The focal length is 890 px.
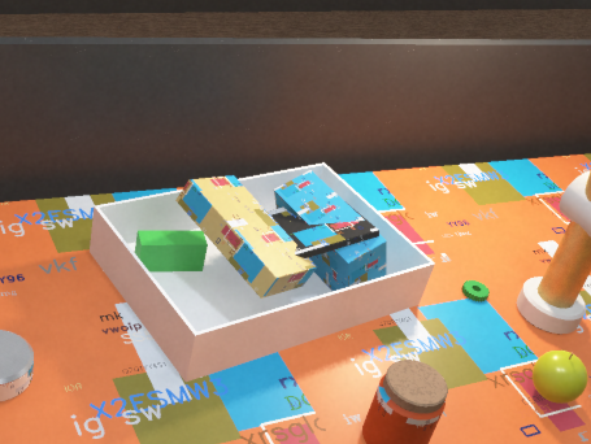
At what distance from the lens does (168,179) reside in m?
1.396

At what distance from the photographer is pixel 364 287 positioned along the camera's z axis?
1.145m

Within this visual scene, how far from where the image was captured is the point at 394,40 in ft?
4.748

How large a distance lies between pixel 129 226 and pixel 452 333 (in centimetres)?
46.4

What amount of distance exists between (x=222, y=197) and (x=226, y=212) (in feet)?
0.095

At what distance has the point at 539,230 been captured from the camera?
1.497 meters

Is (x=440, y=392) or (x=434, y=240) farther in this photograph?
(x=434, y=240)

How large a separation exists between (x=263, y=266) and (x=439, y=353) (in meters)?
0.283

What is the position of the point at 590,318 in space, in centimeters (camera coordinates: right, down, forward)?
(44.0, 14.4, 132.0)

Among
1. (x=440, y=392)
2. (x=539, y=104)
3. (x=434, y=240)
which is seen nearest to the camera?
(x=440, y=392)

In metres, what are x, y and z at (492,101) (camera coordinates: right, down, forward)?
(0.358, -0.218, 1.621)

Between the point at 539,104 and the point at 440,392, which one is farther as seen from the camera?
the point at 539,104

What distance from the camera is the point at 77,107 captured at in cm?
124.8

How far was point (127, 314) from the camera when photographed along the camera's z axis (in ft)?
3.644

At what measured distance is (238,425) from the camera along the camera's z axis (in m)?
1.002

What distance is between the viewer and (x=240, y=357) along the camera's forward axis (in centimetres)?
107.5

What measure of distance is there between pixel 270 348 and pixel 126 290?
196 millimetres
